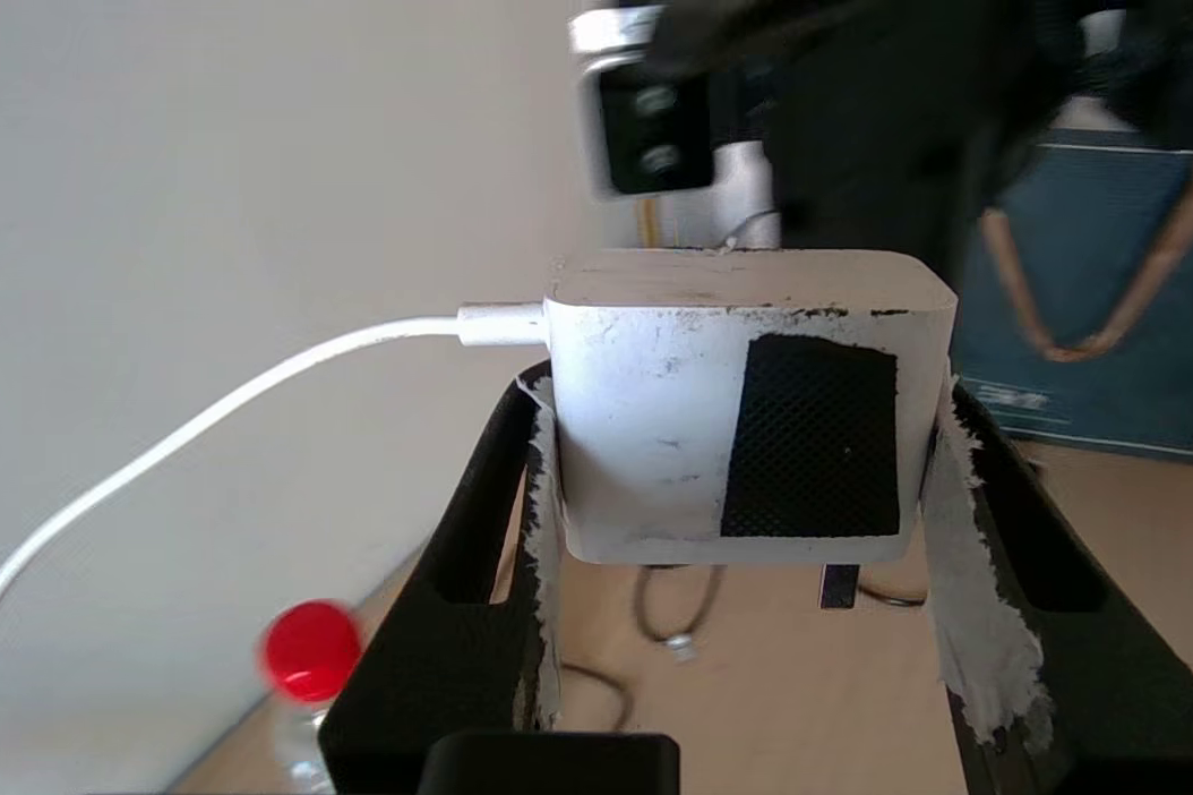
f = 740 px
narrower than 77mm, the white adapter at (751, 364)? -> yes
